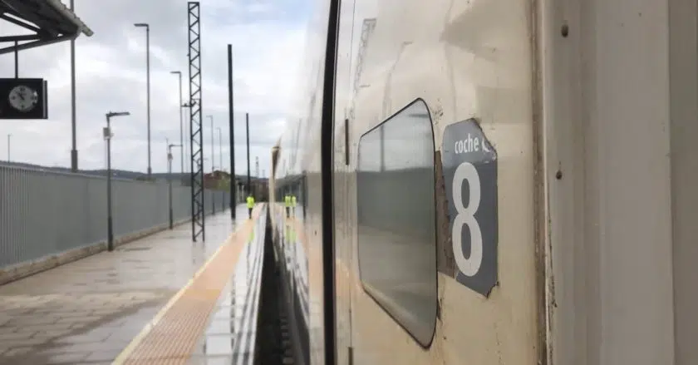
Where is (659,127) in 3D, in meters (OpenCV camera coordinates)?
(0.38, -0.07, 0.88)

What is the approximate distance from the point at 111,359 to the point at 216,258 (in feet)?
33.7

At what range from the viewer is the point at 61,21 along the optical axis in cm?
895

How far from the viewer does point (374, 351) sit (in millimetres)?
2229

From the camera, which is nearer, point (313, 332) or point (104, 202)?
point (313, 332)

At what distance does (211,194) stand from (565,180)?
158 feet

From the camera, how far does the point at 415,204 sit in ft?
5.69

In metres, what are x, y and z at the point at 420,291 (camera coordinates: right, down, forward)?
(0.17, 0.26, 1.70)

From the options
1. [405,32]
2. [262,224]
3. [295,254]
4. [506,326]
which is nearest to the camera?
[506,326]

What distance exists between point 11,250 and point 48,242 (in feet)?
7.31

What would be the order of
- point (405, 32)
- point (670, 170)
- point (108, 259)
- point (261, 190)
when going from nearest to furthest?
point (670, 170), point (405, 32), point (108, 259), point (261, 190)

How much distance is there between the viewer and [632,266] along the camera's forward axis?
90 centimetres

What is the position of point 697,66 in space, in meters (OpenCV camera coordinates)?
(0.42, -0.14, 0.87)

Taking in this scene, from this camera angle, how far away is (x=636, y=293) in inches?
35.2

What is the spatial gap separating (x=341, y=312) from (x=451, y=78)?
72.3 inches

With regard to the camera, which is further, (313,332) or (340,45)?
(313,332)

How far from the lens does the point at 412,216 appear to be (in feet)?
5.84

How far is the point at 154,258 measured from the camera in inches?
722

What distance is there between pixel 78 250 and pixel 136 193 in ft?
25.2

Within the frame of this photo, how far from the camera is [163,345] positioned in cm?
798

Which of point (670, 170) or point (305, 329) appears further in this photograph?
point (305, 329)

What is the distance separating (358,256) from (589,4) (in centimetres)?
177

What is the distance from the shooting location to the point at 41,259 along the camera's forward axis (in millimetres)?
15219
